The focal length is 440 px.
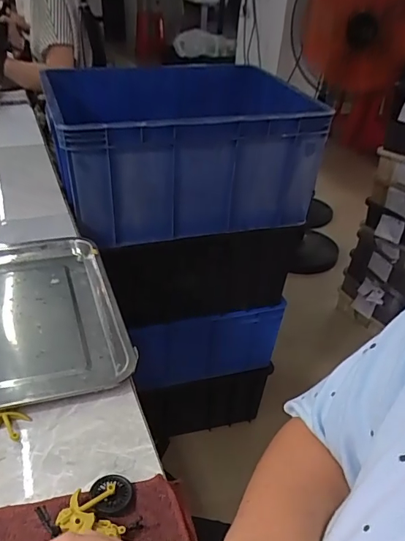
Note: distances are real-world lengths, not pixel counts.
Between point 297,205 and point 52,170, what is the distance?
567 millimetres

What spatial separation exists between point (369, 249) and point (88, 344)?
1.596 m

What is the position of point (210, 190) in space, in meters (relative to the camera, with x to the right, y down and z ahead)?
(0.015, -0.152, 0.977)

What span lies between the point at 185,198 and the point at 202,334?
38.6 centimetres

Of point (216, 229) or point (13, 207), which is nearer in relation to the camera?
point (13, 207)

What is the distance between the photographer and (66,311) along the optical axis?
0.610m

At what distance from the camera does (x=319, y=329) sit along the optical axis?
1.956 meters

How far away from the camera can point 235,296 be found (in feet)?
5.001

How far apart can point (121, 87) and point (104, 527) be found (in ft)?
3.641

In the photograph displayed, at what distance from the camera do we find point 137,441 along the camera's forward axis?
42.7cm

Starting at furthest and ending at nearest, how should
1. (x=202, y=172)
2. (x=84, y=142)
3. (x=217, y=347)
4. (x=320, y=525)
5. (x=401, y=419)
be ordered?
(x=217, y=347) > (x=202, y=172) > (x=84, y=142) > (x=320, y=525) > (x=401, y=419)

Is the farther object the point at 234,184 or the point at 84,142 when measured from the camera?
the point at 234,184

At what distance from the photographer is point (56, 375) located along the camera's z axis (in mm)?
504

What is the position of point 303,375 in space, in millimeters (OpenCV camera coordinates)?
(391, 416, 1696)

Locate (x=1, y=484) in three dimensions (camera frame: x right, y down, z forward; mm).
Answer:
(-190, 198, 374)

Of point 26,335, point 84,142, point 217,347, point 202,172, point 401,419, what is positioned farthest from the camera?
point 217,347

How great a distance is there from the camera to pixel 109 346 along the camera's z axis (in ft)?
1.802

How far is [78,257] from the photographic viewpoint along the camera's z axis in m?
0.742

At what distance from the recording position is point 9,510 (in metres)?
0.348

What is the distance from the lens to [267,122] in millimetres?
927

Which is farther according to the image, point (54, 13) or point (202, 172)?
point (54, 13)

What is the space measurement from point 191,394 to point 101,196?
0.678 m

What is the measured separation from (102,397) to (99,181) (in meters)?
0.520
